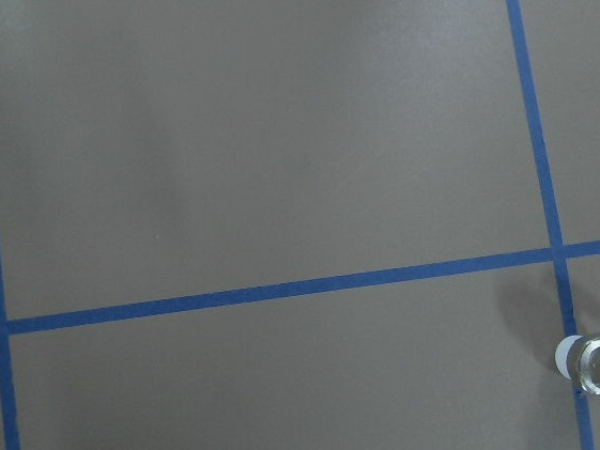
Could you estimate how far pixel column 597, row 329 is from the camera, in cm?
36.4 centimetres
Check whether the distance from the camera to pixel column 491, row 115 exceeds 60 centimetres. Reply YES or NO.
NO
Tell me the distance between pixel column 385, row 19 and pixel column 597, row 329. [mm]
278 millimetres
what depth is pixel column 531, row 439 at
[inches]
14.1 inches
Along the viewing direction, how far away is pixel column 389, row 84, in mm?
366 millimetres
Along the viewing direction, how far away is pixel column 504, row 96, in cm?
37.0 centimetres
